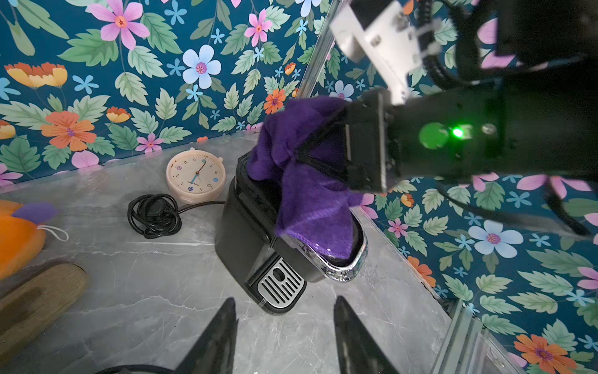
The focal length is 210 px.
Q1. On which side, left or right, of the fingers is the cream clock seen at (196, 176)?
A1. left

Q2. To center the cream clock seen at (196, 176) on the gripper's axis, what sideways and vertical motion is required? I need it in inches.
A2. left 8.3, down 4.1

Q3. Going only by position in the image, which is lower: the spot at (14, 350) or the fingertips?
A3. the spot at (14, 350)

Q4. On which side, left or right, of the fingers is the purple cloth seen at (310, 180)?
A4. right

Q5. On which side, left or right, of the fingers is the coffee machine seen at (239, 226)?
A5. left

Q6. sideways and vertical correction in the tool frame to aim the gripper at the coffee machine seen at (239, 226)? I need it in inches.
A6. left 2.9, down 3.9

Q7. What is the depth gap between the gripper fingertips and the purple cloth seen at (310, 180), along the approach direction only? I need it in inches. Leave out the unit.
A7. 4.2

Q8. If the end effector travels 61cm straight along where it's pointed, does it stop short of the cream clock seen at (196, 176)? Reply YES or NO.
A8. NO

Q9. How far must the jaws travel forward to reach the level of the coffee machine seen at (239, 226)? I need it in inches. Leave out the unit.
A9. 7.5

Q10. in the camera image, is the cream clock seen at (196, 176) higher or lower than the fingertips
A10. higher

